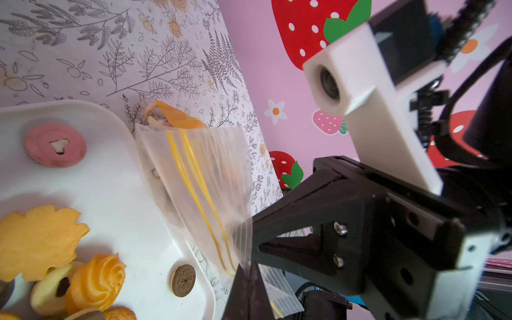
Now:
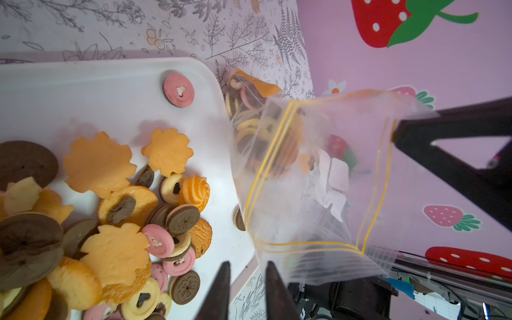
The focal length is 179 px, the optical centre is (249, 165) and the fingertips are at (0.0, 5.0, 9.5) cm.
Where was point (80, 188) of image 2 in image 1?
out of view
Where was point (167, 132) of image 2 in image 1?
[32, 213]
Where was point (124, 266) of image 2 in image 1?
out of view
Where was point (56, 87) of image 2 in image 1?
out of view
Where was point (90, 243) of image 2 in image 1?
out of view
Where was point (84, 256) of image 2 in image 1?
out of view
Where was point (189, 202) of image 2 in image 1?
[84, 305]
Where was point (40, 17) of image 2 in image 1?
out of view
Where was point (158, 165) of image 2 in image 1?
[16, 269]
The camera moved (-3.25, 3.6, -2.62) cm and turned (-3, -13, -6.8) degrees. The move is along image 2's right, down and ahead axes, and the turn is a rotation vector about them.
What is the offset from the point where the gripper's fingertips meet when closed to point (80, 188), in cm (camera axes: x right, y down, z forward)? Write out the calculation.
Match in image 1: out of view, so can't triangulate
Depth by eye ≈ 12.5 cm
Right of the camera = (x - centre x) · depth / focal length = (80 - 249) · 12.5 / 179 = -11.8 cm
Down from the camera = (y - centre y) · depth / focal length = (188 - 165) · 12.5 / 179 = 1.6 cm
From the fingertips = (right, down, depth) - fingertips = (-11.8, 1.6, 12.5) - (0.0, 5.0, 9.5) = (-11.8, -3.4, 3.0) cm
Between the fingers? no
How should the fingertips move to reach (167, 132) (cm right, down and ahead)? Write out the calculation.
Match in image 1: (32, 213)
Lens distortion: small
Corrected for the turn = (32, 213) rotated by (3, 13, 6.8) degrees = (110, 176)
Shift in x = 110 - 167 = -57 px
Pixels from centre = 110 - 249 = -139 px
Depth = (focal length · move right - pixels from centre · move ahead) / shift = (179 · (-3.25) - (-139) · (-2.62)) / (-57) = (-581.75 - 364.18) / (-57) = -945.93 / (-57) = 16.6 cm
Right of the camera ≈ -7.6 cm
Down from the camera ≈ -2.9 cm
From the fingertips = (right, down, depth) - fingertips = (-7.6, -2.9, 16.6) - (0.0, 5.0, 9.5) = (-7.6, -7.9, 7.1) cm
Between the fingers? no
